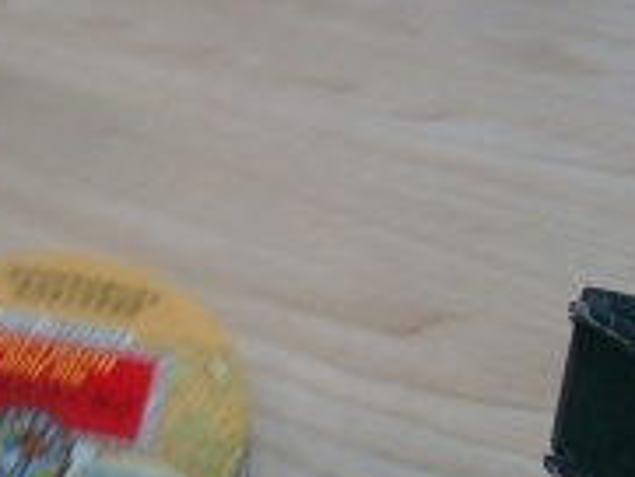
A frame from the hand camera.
[request] Between the spot at (478, 331) and the round tin at pixel (85, 436), which is at greater depth? (Use "None" if it's out of view.)
[reply] the spot at (478, 331)
[request] Give me the range from the camera to the spot at (12, 338). No need to be exact.
[reply] about 12cm
[request] does the spot at (506, 57) sit closer to the lens than the spot at (233, 222) does
Write 1 for yes and 0 for no.
[reply] 0
